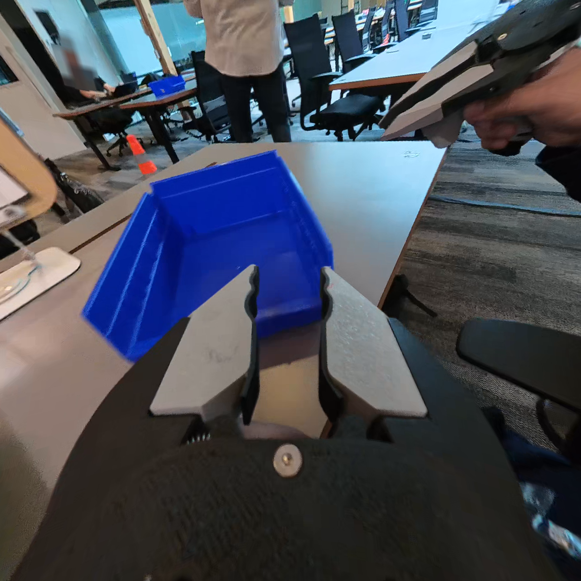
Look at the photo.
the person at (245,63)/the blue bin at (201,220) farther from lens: the person
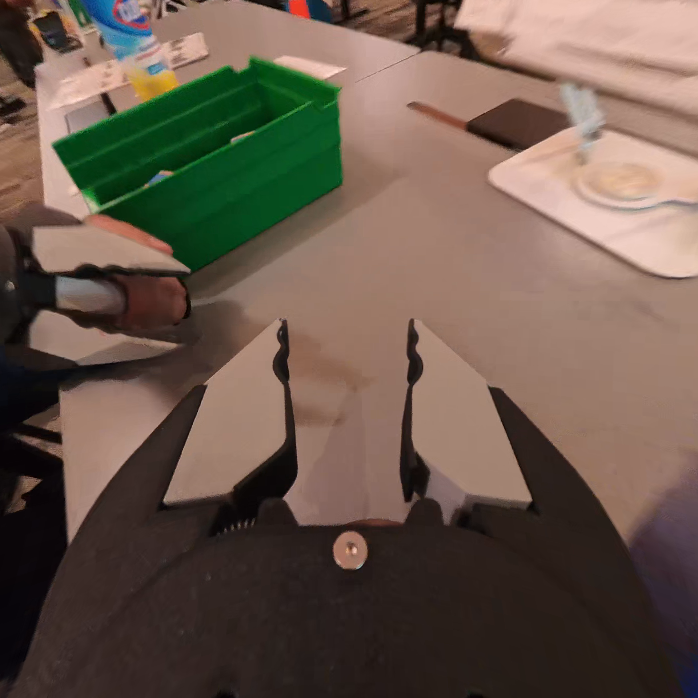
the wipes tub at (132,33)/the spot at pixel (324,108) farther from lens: the wipes tub at (132,33)
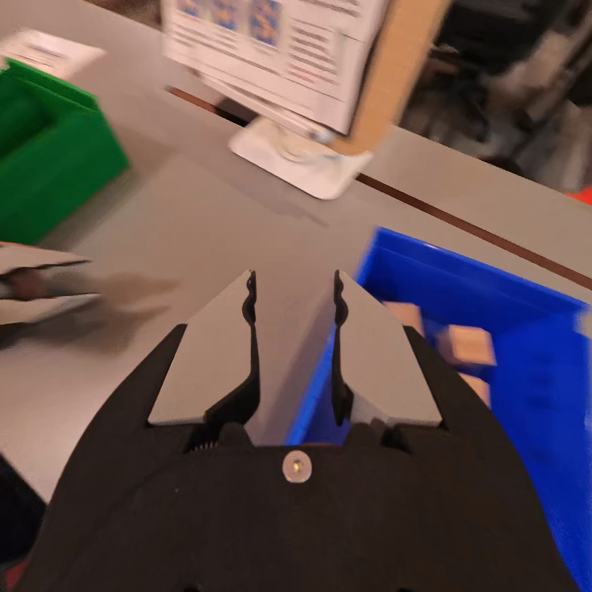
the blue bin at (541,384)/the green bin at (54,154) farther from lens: the green bin
